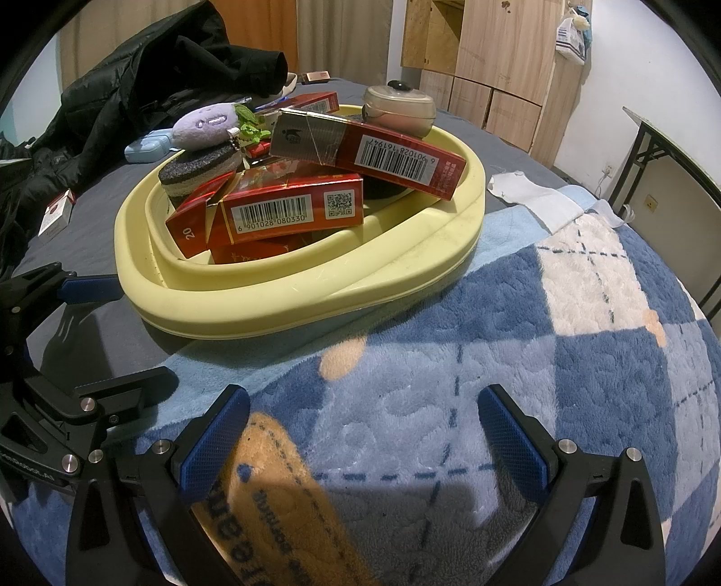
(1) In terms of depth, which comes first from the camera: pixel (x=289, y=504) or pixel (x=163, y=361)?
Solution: pixel (x=289, y=504)
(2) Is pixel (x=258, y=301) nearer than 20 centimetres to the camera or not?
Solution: yep
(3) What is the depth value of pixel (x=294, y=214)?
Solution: approximately 13.4 centimetres
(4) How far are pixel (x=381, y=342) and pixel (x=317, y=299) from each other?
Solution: approximately 3.8 centimetres
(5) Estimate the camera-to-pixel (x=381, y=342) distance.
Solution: approximately 13.1 centimetres
